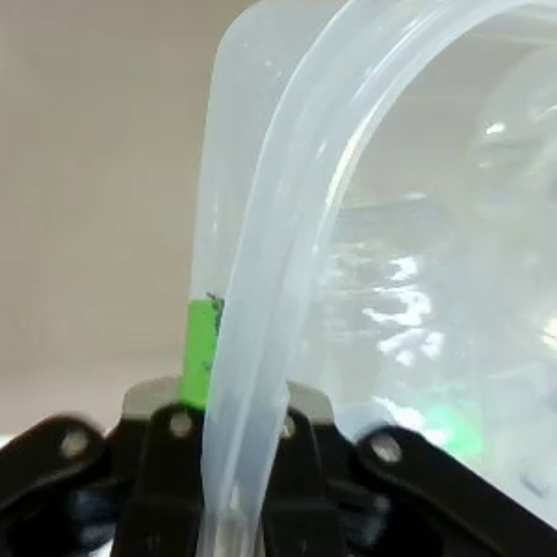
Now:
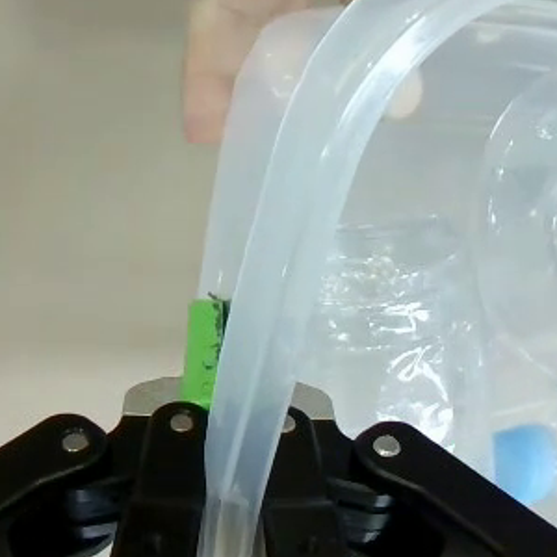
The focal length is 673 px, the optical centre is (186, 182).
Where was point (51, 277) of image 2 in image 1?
out of view
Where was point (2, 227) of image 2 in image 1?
out of view
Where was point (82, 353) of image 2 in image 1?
out of view
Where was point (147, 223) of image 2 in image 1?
out of view
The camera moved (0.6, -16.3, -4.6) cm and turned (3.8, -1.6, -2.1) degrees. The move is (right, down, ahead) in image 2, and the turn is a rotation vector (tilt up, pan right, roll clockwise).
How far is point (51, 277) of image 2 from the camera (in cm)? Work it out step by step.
Same point in image 1: out of view, so can't triangulate
Depth ≈ 34.0 cm
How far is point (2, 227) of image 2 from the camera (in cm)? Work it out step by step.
Same point in image 1: out of view, so can't triangulate
Depth ≈ 32.6 cm
